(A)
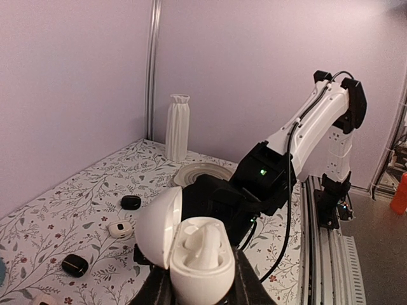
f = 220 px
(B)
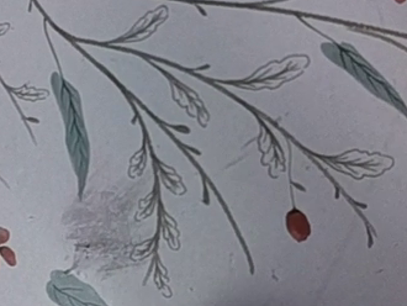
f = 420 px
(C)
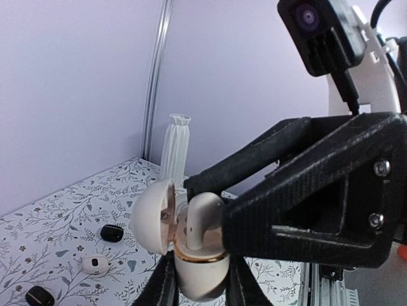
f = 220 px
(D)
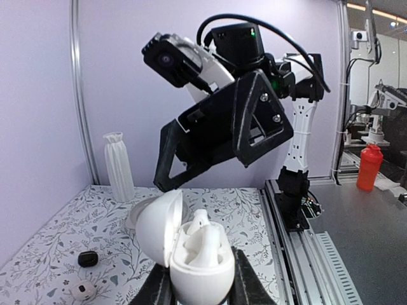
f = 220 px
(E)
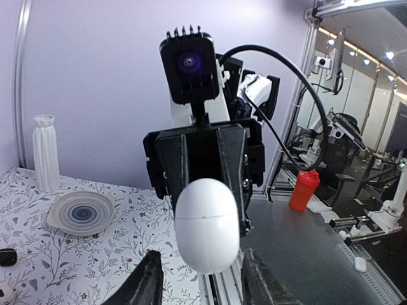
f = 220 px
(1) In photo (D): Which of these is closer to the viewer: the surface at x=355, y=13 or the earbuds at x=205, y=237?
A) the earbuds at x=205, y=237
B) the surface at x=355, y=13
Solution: A
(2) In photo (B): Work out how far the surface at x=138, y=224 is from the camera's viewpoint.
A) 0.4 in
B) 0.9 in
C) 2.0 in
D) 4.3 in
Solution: D
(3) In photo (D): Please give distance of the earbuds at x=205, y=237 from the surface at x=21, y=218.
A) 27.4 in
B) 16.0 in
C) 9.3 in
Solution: A
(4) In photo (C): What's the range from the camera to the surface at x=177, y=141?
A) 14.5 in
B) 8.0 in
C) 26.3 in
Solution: C
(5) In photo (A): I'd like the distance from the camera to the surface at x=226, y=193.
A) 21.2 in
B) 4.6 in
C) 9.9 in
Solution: C
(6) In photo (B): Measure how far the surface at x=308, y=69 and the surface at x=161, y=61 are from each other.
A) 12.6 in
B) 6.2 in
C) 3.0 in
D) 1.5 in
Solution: D
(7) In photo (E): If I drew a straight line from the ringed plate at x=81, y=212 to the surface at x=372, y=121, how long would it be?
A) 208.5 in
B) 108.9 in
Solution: A
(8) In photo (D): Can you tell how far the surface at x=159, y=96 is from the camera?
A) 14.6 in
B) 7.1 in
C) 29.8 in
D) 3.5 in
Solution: C
